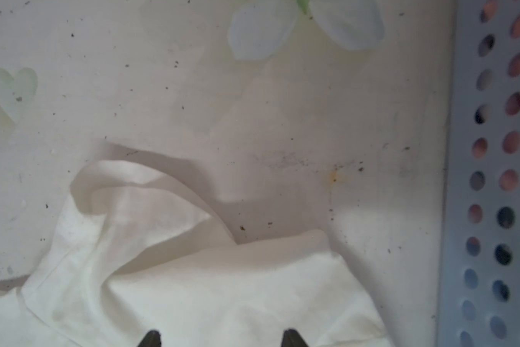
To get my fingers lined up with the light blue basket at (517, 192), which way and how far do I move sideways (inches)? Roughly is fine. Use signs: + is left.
-5
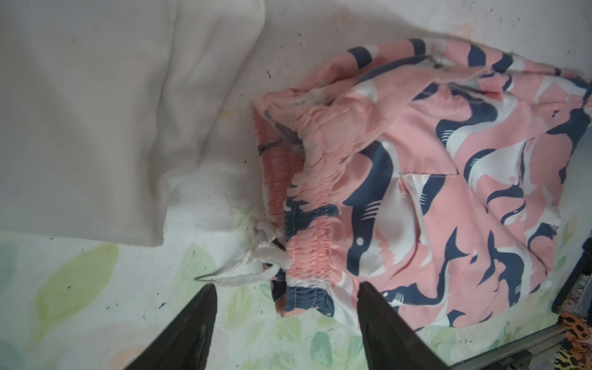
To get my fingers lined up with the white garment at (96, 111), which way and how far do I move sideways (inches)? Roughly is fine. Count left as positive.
+3
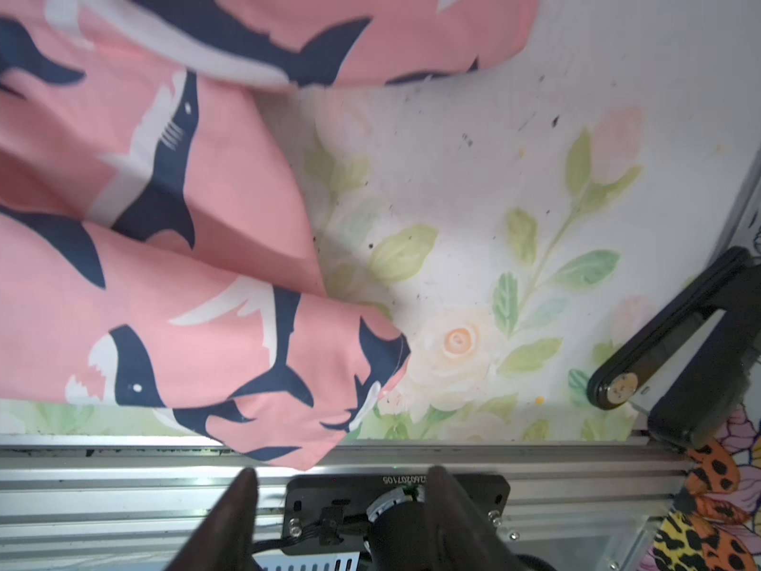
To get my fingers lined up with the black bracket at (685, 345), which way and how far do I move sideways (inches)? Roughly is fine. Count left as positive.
-11
